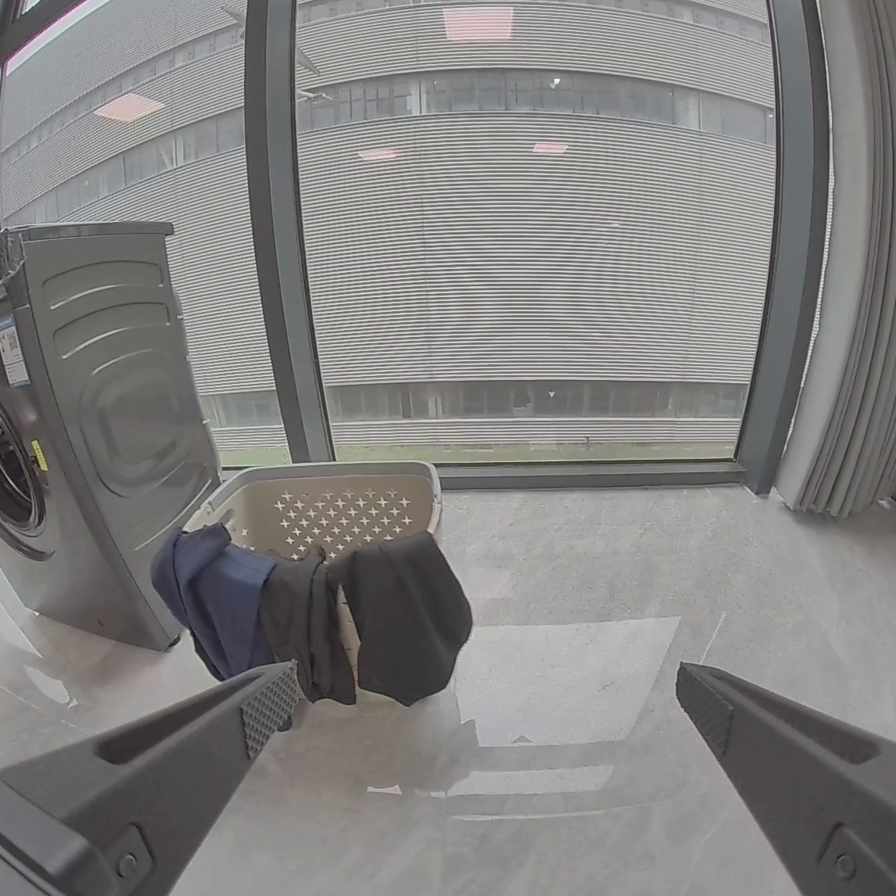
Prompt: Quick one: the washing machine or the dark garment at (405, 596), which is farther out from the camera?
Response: The washing machine is deeper.

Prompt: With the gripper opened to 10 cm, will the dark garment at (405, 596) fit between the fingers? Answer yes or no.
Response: No.

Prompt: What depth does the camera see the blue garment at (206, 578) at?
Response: Around 44.9 cm.

